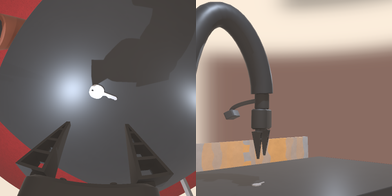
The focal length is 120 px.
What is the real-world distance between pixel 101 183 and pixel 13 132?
36.3 centimetres

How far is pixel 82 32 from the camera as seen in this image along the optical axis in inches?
7.15

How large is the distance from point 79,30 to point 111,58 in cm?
7.7

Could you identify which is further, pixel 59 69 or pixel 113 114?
pixel 113 114

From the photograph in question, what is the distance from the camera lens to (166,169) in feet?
0.237

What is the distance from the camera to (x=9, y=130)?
0.289 m

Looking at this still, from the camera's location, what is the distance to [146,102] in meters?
0.227

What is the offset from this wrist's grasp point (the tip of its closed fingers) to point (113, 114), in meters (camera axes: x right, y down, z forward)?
(0.032, -0.002, 0.091)

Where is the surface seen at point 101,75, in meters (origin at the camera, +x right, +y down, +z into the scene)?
(0.006, -0.041, 0.211)

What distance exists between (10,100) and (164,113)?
0.380m

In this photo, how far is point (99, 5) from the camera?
15.9 centimetres

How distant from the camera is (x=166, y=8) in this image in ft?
0.485

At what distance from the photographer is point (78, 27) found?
0.585 ft

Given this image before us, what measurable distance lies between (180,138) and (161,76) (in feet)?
0.682

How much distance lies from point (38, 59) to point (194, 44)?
321 mm

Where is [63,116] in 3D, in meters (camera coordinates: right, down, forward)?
(-0.077, 0.040, 0.251)

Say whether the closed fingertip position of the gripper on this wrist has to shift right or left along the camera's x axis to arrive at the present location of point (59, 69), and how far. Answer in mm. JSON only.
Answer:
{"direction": "left", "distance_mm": 73}

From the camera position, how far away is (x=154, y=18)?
160 mm

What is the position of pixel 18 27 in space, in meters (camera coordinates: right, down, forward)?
(-0.193, -0.165, 0.199)

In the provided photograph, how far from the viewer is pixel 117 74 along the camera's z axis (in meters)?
0.208

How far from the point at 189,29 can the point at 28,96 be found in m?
0.379
